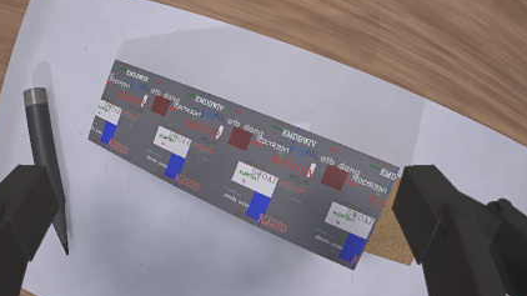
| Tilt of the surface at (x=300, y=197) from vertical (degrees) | 71 |
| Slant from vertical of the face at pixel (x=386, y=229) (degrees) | 90 |
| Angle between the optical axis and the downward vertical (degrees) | 6 |
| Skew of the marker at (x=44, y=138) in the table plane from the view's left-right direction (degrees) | 81 |
